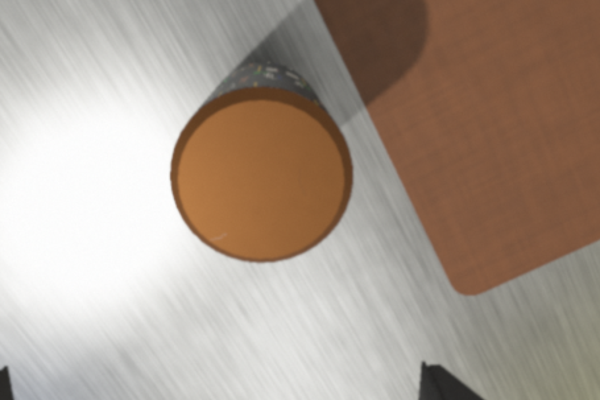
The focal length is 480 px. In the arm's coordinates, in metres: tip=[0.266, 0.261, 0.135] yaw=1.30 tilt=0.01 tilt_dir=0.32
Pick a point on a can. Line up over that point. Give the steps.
Can: pixel (261, 166)
Spot straight below the gripper: (245, 192)
Error right in the picture ≈ 0.006 m
Error up in the picture ≈ 0.009 m
Picture right, in the arm's axes = (cos(yaw), sin(yaw)) = (cos(1.30), sin(1.30)) = (0.267, 0.964)
Picture up, in the arm's axes = (-sin(yaw), cos(yaw)) = (-0.964, 0.267)
Move = error right * picture right + error up * picture up = 0.006 * (0.267, 0.964) + 0.009 * (-0.964, 0.267) = (-0.007, 0.008) m
New position = tip + move = (0.266, 0.261) + (-0.007, 0.008) = (0.259, 0.269) m
Distance to move = sqrt((-0.007)^2 + 0.008^2) = 0.011 m
Already lined up (within 0.02 m)? 0.011 < 0.02, so yes
